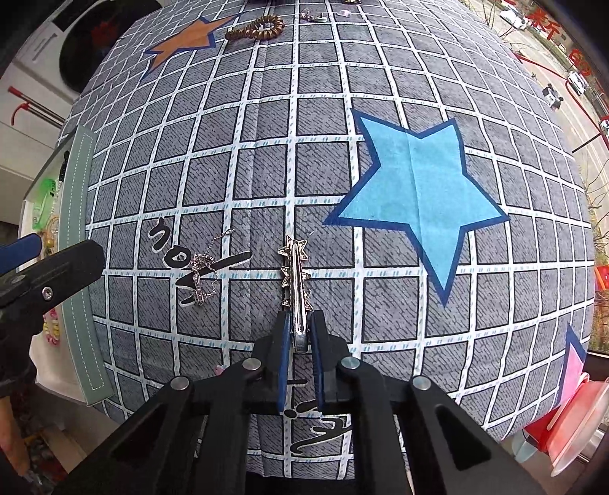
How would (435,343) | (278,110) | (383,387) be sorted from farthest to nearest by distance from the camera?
(278,110) → (435,343) → (383,387)

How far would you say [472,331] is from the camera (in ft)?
0.369

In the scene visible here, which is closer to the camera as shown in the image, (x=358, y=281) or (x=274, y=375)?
(x=274, y=375)

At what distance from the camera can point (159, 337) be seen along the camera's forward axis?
0.137m

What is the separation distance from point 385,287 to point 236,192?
105 mm

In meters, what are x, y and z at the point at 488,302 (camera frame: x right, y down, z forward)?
(0.123, 0.028, 0.112)

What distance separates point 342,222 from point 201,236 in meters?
0.087

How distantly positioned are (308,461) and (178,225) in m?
0.186

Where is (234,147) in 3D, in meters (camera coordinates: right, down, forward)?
(-0.043, -0.076, 0.142)

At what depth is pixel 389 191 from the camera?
0.128 metres

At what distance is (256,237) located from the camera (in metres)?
0.135

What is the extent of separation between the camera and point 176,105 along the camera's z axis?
15.5cm

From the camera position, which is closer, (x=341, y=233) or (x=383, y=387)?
(x=383, y=387)

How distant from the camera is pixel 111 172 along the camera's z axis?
0.158 meters

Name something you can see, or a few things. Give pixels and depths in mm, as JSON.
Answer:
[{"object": "light blue star", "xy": [414, 198], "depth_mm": 126}, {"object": "silver star hair clip", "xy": [295, 284], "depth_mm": 125}, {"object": "checkered tablecloth", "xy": [266, 160], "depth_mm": 138}]

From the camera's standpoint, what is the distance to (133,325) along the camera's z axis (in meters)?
0.140

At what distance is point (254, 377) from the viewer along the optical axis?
0.243 feet

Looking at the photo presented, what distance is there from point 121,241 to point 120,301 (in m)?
0.048
